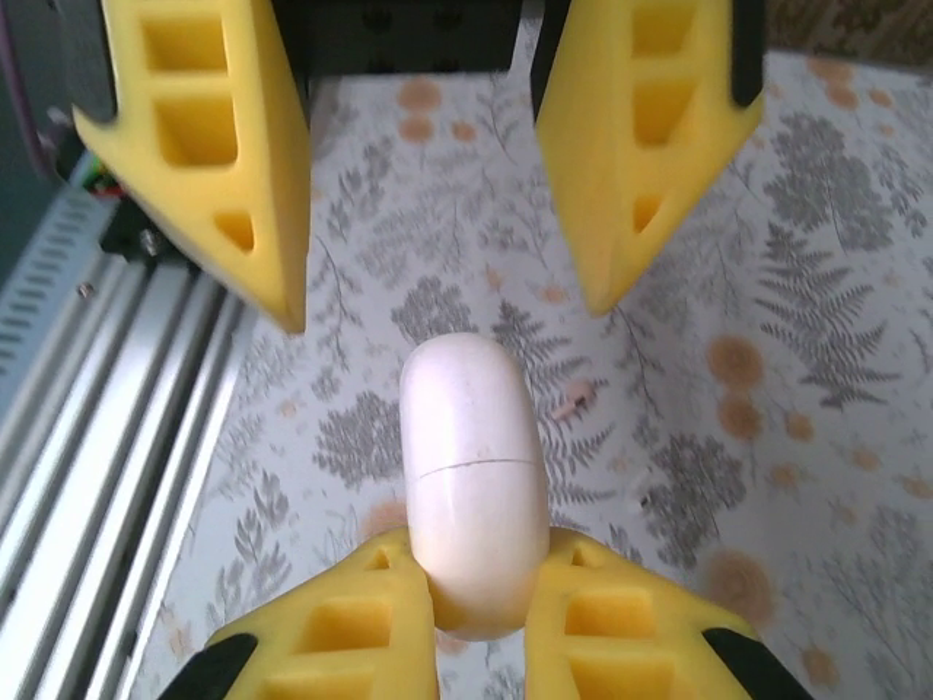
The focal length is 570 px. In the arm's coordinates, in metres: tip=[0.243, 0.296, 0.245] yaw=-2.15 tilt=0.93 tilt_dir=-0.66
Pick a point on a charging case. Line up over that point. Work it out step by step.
Charging case: pixel (470, 467)
Going straight down, the gripper lands at: (477, 566)
Gap right in the picture ~ -0.004 m
Gap up in the picture ~ 0.009 m
Picture right, in the arm's axes = (cos(yaw), sin(yaw)) = (cos(-2.15), sin(-2.15)) = (-0.547, -0.837)
Picture up, in the arm's axes = (-sin(yaw), cos(yaw)) = (0.837, -0.547)
Move = gap right * picture right + gap up * picture up = -0.004 * (-0.547, -0.837) + 0.009 * (0.837, -0.547) = (0.010, -0.002) m
New position = tip + move = (0.243, 0.296) + (0.010, -0.002) = (0.253, 0.294) m
Distance to move = sqrt(0.010**2 + (-0.002)**2) = 0.010 m
Lined up to begin with (within 0.02 m)? 0.010 < 0.02, so yes
